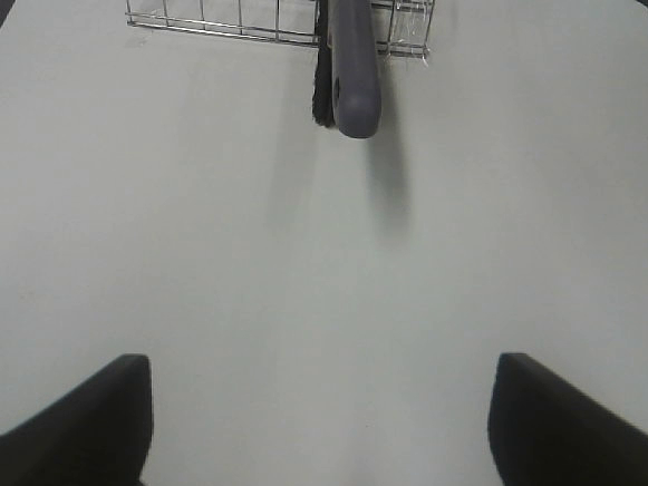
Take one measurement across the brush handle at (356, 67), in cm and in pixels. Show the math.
Actual size ≈ 2.6 cm
Edge pixels: (333, 69), (377, 67)
Apparent size = √((377 - 333)² + (69 - 67)²) = 44 px
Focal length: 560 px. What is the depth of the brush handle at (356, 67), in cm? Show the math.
Depth = focal length · actual size / apparent size = 560 · 2.6 / 44 = 33.1 cm
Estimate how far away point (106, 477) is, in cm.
9.7
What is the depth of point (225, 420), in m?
0.33
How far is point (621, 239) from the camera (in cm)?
42.8
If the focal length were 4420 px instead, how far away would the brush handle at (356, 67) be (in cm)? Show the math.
Depth = focal length · actual size / apparent size = 4420 · 2.6 / 44 = 261.2 cm
